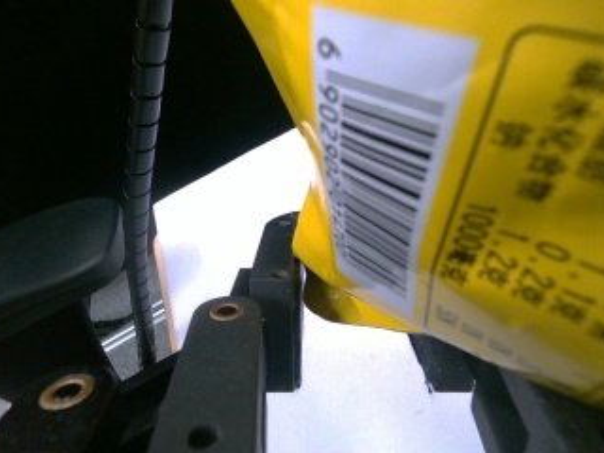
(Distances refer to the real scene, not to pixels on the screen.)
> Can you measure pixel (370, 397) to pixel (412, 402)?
approx. 2.0 centimetres
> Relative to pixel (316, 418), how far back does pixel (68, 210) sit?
approx. 8.2 centimetres
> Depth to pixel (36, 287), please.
approx. 23.1 centimetres
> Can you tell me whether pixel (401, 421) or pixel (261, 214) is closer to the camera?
pixel (401, 421)
